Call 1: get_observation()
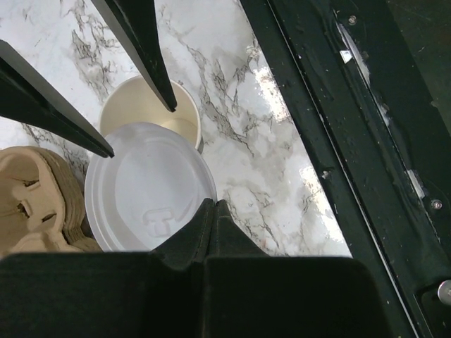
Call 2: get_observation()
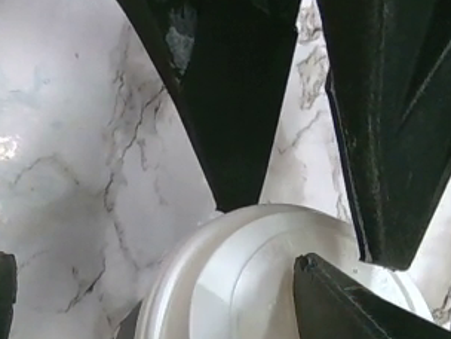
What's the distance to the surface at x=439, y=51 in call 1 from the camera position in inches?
12.8

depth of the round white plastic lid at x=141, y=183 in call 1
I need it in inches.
6.7

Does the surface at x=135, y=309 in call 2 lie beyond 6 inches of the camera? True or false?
True

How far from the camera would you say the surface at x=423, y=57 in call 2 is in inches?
5.0

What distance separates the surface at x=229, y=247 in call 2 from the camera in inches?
5.9

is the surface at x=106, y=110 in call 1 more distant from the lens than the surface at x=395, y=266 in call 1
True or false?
False

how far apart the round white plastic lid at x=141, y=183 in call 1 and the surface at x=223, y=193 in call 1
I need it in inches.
6.8

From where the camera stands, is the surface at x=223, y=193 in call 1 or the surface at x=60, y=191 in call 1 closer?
surface at x=60, y=191 in call 1

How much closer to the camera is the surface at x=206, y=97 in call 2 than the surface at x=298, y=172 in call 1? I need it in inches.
6.3

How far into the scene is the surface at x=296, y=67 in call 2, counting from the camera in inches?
13.1

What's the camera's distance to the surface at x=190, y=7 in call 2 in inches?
6.4

